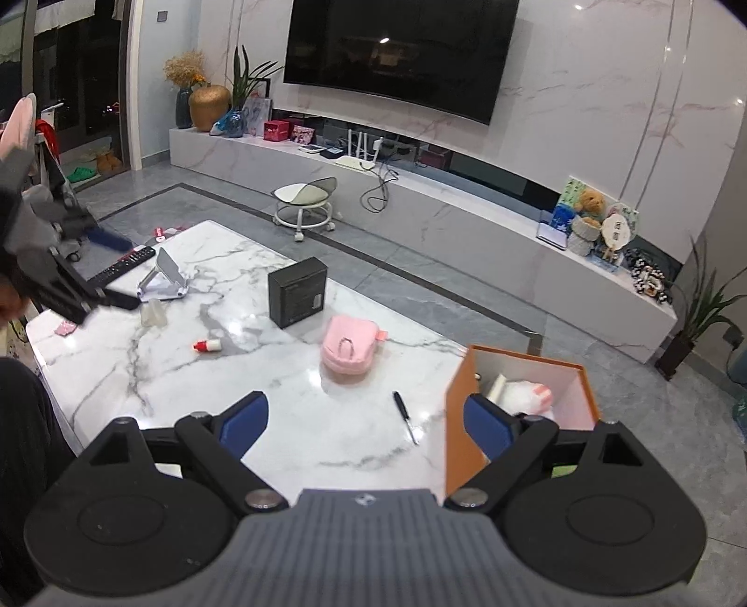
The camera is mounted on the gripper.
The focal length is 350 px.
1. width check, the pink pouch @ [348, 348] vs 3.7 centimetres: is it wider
Yes.
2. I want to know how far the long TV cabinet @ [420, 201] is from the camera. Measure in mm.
About 1551 millimetres.
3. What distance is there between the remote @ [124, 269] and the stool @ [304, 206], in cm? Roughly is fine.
About 101 centimetres.
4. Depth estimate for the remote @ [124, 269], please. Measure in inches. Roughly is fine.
About 26 inches.
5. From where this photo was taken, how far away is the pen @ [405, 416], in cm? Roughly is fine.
About 51 centimetres.
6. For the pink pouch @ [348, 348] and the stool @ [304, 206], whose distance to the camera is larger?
The stool.
